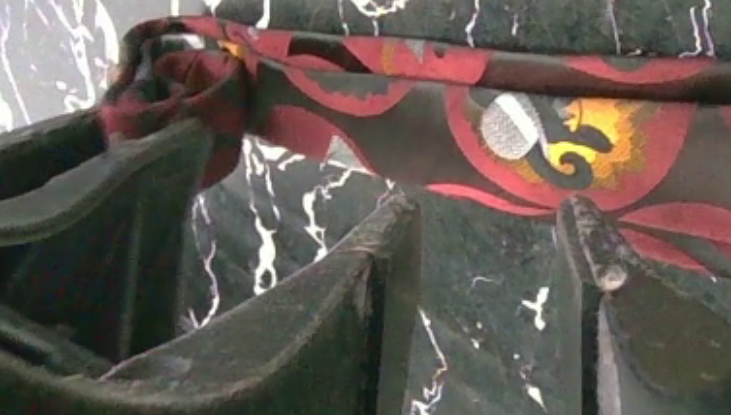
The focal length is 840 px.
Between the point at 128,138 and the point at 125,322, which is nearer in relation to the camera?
the point at 125,322

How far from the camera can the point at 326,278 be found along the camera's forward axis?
108mm

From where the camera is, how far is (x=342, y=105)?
0.855 feet

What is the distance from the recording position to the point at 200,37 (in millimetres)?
297

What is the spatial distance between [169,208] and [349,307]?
5.87 inches

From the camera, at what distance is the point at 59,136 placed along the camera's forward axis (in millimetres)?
242

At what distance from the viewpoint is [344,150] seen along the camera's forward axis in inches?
10.63

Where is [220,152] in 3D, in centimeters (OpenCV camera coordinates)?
(-4.6, -1.9, 28.6)

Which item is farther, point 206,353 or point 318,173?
point 318,173

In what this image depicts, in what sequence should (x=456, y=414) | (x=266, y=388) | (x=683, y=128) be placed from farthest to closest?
1. (x=456, y=414)
2. (x=683, y=128)
3. (x=266, y=388)

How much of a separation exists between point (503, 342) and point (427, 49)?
3.91 inches

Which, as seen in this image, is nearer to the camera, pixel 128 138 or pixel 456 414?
pixel 128 138

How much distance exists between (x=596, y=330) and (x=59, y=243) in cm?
14.0

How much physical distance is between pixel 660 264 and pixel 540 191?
1.48 inches

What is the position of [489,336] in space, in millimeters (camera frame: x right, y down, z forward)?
(41, 42, 276)

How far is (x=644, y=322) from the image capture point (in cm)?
8.6

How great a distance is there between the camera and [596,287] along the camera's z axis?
9.8 cm

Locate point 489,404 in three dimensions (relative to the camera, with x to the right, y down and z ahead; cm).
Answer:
(4.3, 6.6, 29.1)

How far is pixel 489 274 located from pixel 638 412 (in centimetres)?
20.0

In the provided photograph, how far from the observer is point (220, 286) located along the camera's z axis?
0.395 meters

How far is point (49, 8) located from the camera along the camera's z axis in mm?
403

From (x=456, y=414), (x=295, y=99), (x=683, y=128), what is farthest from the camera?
(x=456, y=414)

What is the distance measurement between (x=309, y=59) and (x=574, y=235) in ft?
0.546
